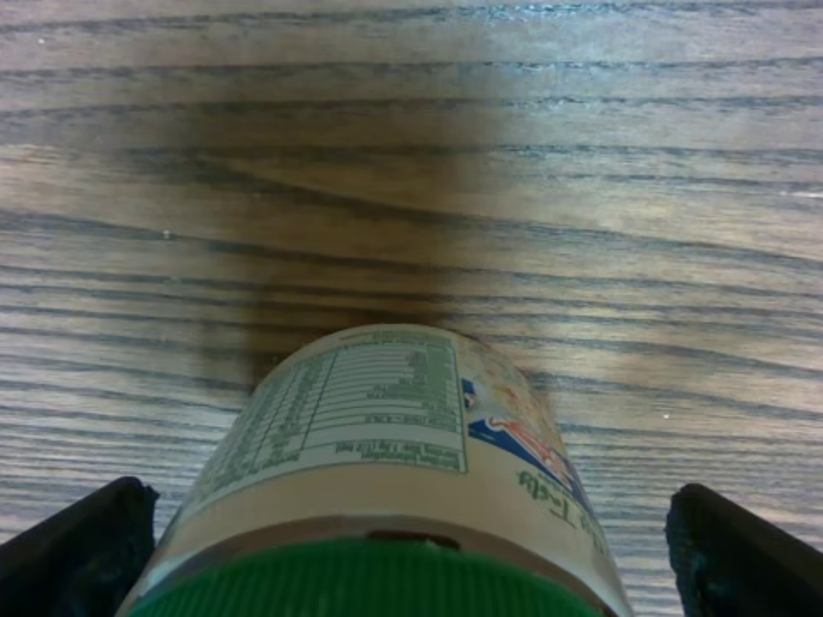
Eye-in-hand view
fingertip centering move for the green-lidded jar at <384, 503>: 0.4 cm left / 2.9 cm up
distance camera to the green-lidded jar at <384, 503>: 5.6 cm
